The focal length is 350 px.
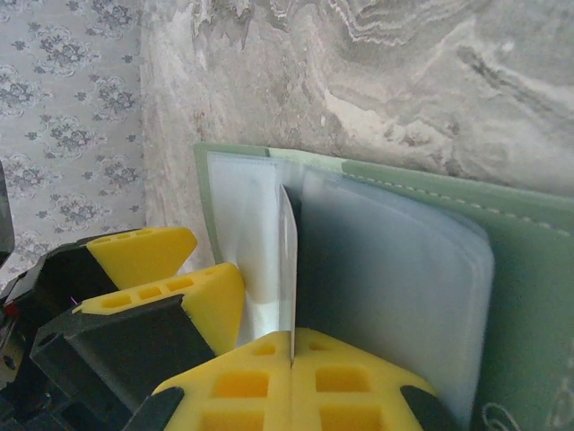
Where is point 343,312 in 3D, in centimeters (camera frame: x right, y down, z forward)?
(1.5, 2.7, 9.6)

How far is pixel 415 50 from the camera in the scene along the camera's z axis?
0.071m

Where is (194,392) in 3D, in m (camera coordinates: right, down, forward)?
(-0.017, 0.032, 0.063)

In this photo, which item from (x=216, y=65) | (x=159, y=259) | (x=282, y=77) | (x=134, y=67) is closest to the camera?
(x=282, y=77)

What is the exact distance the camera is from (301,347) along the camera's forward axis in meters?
0.080

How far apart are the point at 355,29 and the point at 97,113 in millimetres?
538

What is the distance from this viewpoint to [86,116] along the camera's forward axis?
51.4cm

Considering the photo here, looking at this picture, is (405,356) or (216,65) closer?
(405,356)

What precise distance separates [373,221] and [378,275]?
1.3 cm

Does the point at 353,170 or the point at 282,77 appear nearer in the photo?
the point at 353,170

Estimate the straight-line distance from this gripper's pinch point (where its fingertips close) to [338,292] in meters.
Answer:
0.020

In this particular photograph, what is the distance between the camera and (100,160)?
541 mm

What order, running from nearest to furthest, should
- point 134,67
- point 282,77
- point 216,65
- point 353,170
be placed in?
point 353,170 → point 282,77 → point 216,65 → point 134,67

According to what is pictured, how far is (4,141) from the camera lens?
0.477m

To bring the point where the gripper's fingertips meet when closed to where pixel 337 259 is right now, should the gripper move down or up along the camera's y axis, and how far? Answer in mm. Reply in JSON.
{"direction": "up", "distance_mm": 24}

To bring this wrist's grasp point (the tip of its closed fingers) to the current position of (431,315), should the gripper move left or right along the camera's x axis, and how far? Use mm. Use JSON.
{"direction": "right", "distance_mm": 28}

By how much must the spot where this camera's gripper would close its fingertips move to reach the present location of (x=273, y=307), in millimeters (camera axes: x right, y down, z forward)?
(-7, 1, 47)

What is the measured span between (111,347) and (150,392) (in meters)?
0.022

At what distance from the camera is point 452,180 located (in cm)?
6.5

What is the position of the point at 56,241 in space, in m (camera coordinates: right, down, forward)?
(-0.366, 0.040, 0.547)

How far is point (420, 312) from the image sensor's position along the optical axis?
0.072 m

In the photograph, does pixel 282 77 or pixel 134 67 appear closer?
pixel 282 77

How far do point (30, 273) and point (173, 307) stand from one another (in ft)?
0.381

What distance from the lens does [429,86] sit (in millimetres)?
69

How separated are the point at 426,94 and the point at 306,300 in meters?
0.072

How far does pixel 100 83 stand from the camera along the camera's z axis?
0.510 m

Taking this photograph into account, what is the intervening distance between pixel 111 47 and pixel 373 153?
1.803 ft
